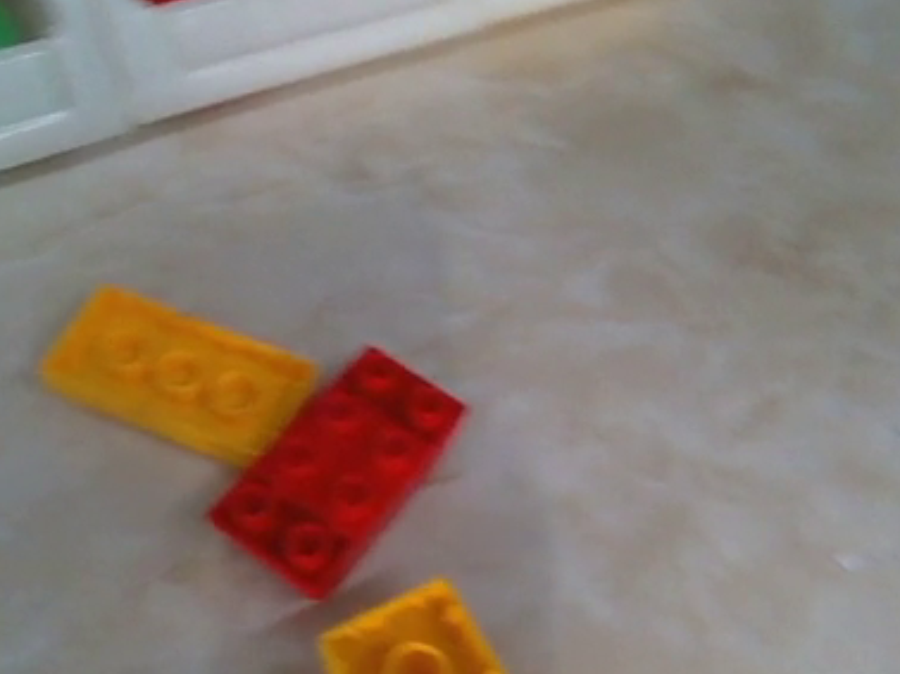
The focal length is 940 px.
1. Centring the flat yellow-orange lego at (175, 372) horizontally in the frame: does it need to travel right or left?
1. left
2. right
2
2. Toward the flat yellow-orange lego at (175, 372): must the red lego at (336, 467) shift left or right in the frame?
1. left
2. right
1
3. In terms of width, is the red lego at (336, 467) smaller than 0.6 inches?
1. No
2. Yes
1
